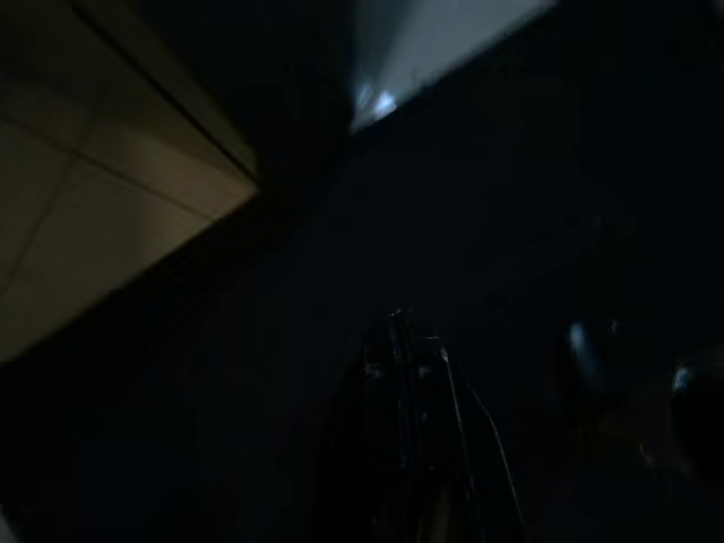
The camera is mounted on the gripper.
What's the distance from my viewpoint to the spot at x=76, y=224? 736 millimeters.
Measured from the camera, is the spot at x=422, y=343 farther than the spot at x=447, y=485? Yep.
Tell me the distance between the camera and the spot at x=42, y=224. 732 millimeters.
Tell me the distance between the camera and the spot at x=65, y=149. 698 millimeters.
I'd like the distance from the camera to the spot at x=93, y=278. 732 millimeters.
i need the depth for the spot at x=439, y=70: 633 millimeters.
